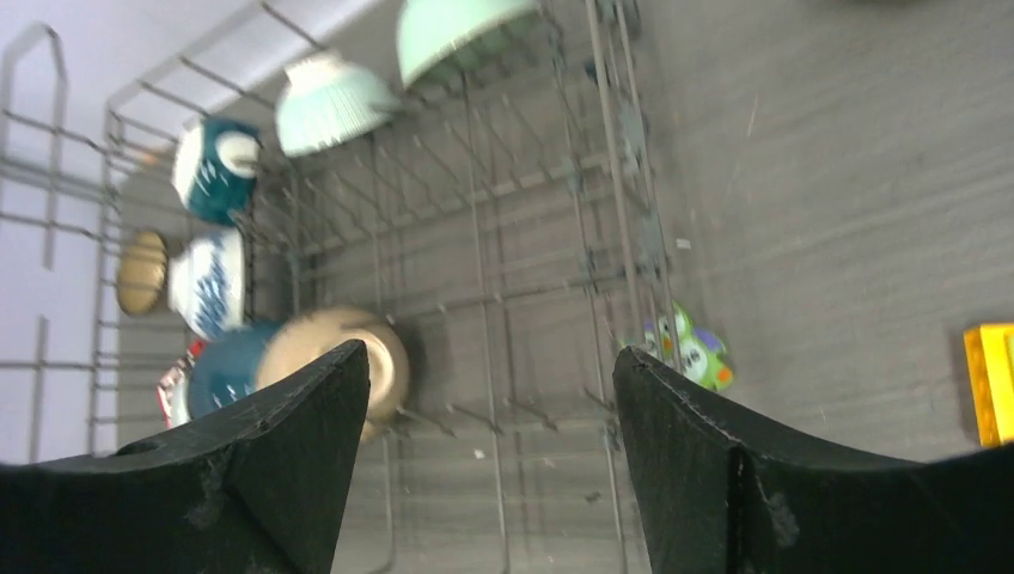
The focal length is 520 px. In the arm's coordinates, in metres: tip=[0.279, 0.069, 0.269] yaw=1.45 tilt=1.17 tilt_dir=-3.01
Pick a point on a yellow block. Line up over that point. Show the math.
Yellow block: pixel (990, 337)
Spot straight below the gripper: (677, 389)
Error right in the image ≈ 0.165 m
Error up in the image ≈ 0.022 m
Image right, in the arm's axes = (cos(yaw), sin(yaw)) = (cos(1.45), sin(1.45)) = (0.121, 0.993)
Image up, in the arm's axes = (-sin(yaw), cos(yaw)) = (-0.993, 0.121)
Move = error right × image right + error up × image up = 0.165 × (0.121, 0.993) + 0.022 × (-0.993, 0.121) = (-0.002, 0.167) m
New position = tip + move = (0.279, 0.069) + (-0.002, 0.167) = (0.277, 0.236) m
Length of the move = √((-0.002)² + 0.167²) = 0.167 m
Lined up already (within 0.02 m)? 0.167 ≥ 0.02, so no
